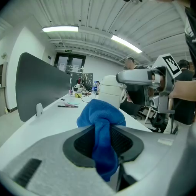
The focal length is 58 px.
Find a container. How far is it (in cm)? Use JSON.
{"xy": [109, 90], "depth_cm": 12.9}
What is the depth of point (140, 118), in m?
2.072
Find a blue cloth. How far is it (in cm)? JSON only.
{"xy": [102, 119], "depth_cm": 9.2}
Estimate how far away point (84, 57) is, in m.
3.153
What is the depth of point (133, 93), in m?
0.172
